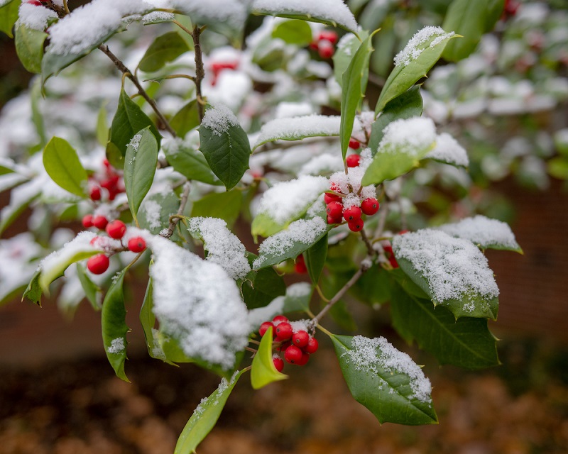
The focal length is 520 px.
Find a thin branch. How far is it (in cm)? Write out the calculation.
Pixel: (138, 86)
Edges: (101, 44), (177, 135)
Apparent span = sqrt((177 - 101)^2 + (135 - 44)^2) = 119 px
Physical span: about 6.1 cm
Depth = focal length * physical span / apparent span = 520 * 6.1 / 119 = 26.7 cm
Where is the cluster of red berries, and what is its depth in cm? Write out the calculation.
Pixel: (114, 234)
Edges: (87, 267), (126, 228)
Apparent span = sqrt((126 - 87)^2 + (267 - 228)^2) = 55 px
Physical span: about 2.5 cm
Depth = focal length * physical span / apparent span = 520 * 2.5 / 55 = 23.6 cm
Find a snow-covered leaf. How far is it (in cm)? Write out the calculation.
Pixel: (115, 325)
Edges: (115, 277), (116, 376)
Apparent span = sqrt((116 - 115)^2 + (376 - 277)^2) = 99 px
Physical span: about 4.5 cm
Depth = focal length * physical span / apparent span = 520 * 4.5 / 99 = 23.6 cm
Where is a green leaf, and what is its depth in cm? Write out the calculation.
Pixel: (353, 90)
Edges: (343, 159), (368, 36)
Apparent span = sqrt((368 - 343)^2 + (159 - 36)^2) = 126 px
Physical span: about 5.5 cm
Depth = focal length * physical span / apparent span = 520 * 5.5 / 126 = 22.7 cm
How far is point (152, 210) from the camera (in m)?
0.27
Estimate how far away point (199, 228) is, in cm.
23.9
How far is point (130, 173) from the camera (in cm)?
24.5
